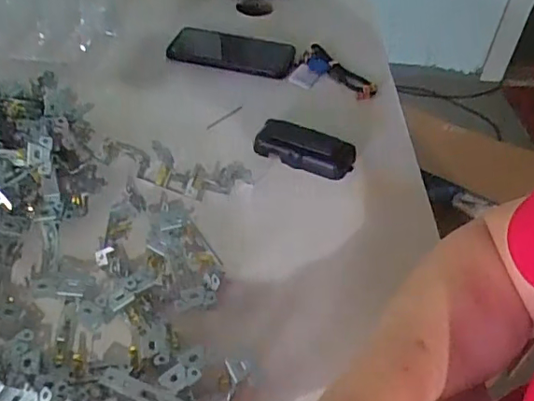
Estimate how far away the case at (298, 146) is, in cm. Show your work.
Edge pixels: (256, 135), (354, 164)
Physical size ≈ 11.0 cm
Apparent size = √((354 − 256)² + (164 − 135)²) = 102 px
Focal length ≈ 520 px
Depth = focal length × physical size / apparent size = 520 × 11.0 / 102 = 56.1 cm
